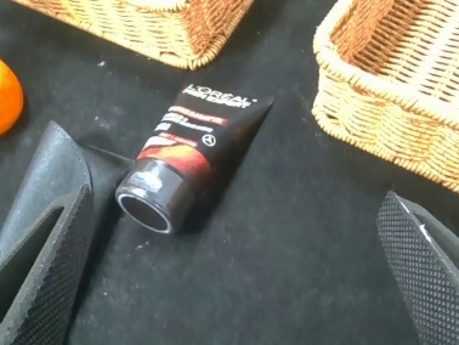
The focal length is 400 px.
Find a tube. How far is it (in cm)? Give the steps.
Location: (213, 117)
Opposite edges: (158, 125), (217, 169)
Size in pixels = sqrt((217 - 158)^2 + (169 - 125)^2) = 74 px
True size: about 5.3 cm
Distance from the camera = focal length * true size / size in pixels = 400 * 5.3 / 74 = 28.6 cm
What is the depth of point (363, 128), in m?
0.252
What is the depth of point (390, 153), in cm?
25.6
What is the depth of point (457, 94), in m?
0.262
